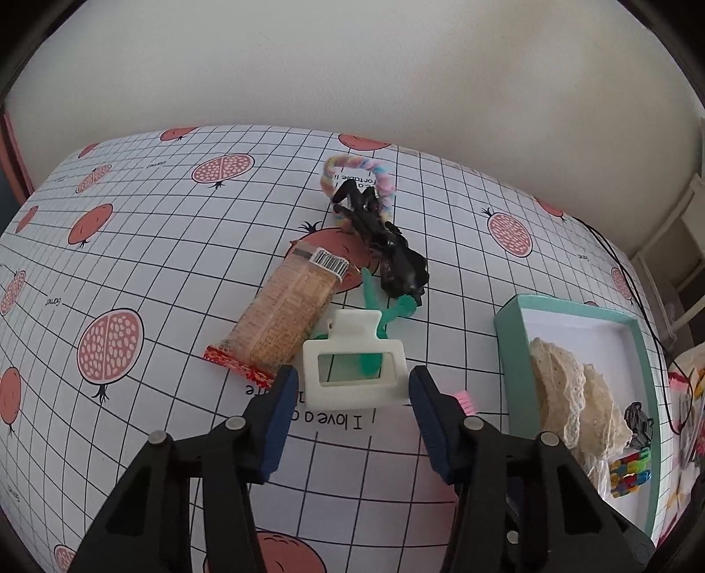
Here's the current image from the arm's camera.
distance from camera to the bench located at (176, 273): 16.9 centimetres
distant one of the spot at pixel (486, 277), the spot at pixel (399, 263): the spot at pixel (486, 277)
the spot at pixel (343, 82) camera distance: 27.4 centimetres
